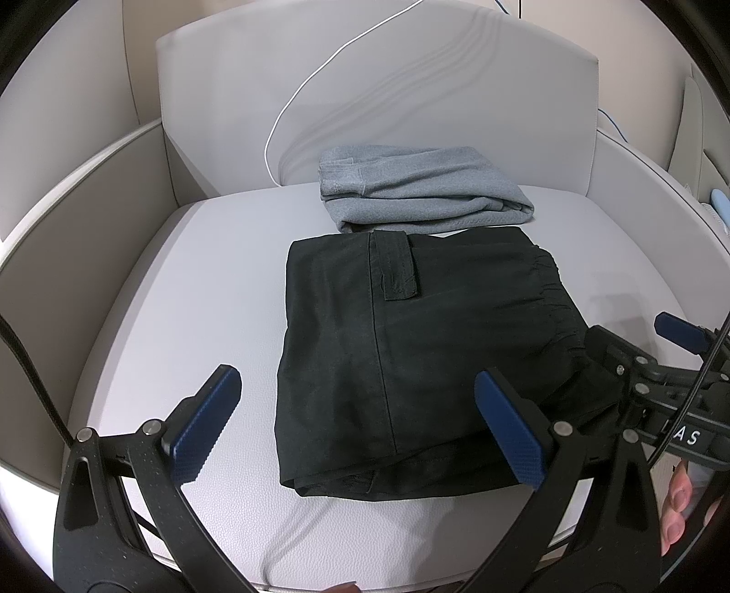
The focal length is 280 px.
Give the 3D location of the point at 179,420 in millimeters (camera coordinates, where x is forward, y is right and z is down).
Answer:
(63, -52, 37)

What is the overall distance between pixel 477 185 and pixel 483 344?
0.265 meters

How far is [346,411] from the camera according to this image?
16.2 cm

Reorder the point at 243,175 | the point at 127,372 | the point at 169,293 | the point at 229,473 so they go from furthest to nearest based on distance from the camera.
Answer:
the point at 243,175
the point at 169,293
the point at 127,372
the point at 229,473

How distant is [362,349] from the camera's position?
0.193 metres

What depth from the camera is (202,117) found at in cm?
39.5

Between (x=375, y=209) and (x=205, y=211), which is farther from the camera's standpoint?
(x=205, y=211)

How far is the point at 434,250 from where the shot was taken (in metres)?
0.250

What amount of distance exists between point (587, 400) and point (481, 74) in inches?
20.20

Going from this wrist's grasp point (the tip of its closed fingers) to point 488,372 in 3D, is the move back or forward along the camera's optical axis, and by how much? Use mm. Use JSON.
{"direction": "back", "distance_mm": 36}

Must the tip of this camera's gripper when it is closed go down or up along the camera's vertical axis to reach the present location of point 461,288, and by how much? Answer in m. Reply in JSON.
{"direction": "up", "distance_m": 0.039}

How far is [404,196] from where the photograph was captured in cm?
36.8

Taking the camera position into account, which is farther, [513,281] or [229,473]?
[513,281]

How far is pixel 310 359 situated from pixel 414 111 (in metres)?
0.451

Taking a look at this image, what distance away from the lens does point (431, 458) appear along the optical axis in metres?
0.144

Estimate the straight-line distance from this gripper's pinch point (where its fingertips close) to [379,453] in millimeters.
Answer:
59

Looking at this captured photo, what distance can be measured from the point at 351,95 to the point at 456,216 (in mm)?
283

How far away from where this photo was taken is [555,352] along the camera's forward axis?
0.185 metres

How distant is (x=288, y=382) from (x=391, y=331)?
82 millimetres

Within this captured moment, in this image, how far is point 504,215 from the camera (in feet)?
1.226

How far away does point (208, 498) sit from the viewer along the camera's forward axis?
0.142 m

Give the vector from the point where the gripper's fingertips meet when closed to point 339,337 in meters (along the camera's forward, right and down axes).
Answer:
(0.072, -0.015, -0.003)

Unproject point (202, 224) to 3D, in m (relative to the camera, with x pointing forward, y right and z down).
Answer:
(0.413, -0.266, -0.117)

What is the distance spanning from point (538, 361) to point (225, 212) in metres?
0.493

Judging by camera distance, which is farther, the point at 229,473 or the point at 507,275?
the point at 507,275

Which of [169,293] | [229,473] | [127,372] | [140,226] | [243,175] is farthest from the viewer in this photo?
[243,175]

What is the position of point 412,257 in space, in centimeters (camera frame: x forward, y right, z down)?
(23.9, 4.5, -3.1)
